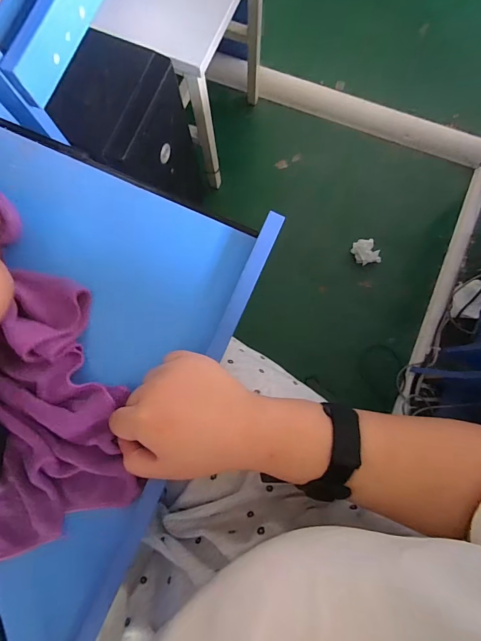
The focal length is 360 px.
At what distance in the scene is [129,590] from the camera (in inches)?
14.60

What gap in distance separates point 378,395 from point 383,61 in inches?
40.38

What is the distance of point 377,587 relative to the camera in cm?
18.2

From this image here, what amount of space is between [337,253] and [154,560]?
0.847 metres

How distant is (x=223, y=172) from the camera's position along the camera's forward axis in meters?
1.055

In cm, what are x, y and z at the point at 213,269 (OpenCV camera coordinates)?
(-2.5, -4.7, 33.6)

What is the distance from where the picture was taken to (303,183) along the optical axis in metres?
1.048

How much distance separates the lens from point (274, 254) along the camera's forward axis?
3.563ft

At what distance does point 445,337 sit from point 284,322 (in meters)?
0.424

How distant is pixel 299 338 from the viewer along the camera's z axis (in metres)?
1.048

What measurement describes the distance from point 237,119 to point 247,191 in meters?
0.216

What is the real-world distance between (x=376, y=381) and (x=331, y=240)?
1.329ft

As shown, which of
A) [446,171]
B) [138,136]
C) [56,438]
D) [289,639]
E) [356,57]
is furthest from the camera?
[356,57]

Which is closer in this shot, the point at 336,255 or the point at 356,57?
the point at 336,255

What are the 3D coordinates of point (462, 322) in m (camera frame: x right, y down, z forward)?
(0.567, 0.004, 0.921)

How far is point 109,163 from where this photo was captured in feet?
1.703

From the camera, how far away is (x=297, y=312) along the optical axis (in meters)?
1.062

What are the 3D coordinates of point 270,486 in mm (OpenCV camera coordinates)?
(29, 162, 352)

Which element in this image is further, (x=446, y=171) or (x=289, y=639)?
(x=446, y=171)

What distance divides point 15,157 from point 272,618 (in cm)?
41.5

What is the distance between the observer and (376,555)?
203mm

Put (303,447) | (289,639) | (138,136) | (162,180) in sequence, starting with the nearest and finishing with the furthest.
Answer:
1. (289,639)
2. (303,447)
3. (138,136)
4. (162,180)
